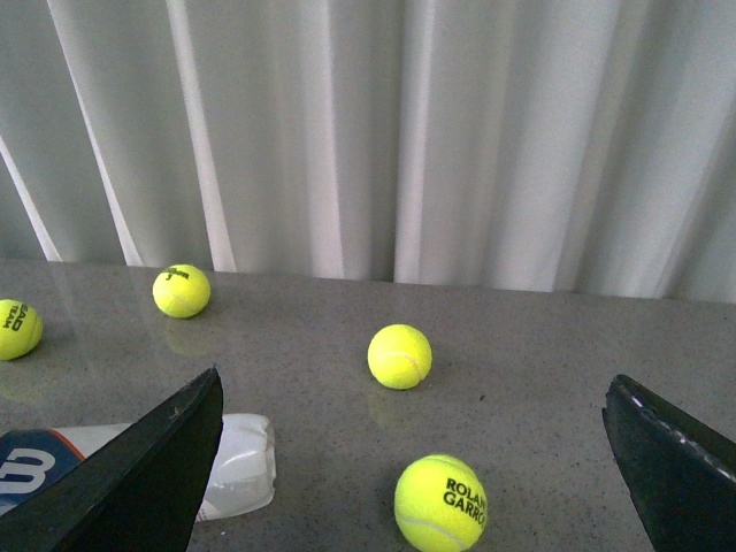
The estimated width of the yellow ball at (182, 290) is 6.8 cm.
